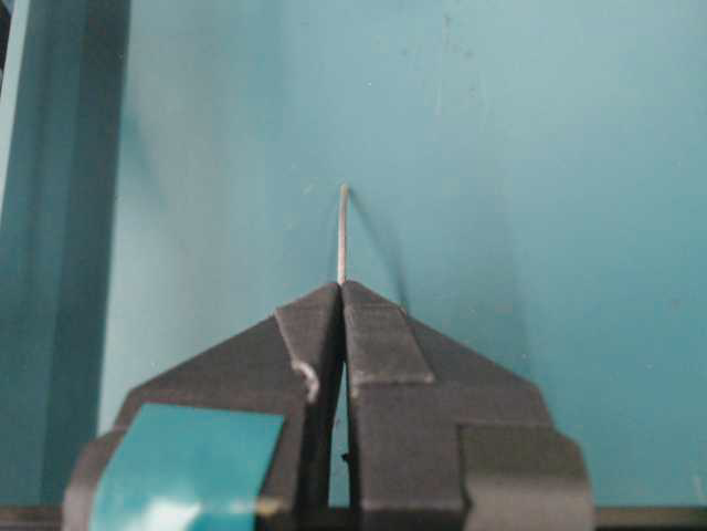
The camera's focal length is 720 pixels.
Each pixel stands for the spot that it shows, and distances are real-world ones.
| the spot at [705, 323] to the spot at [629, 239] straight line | 3 centimetres |
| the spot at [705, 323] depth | 19 centimetres |
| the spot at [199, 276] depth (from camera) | 20 centimetres |
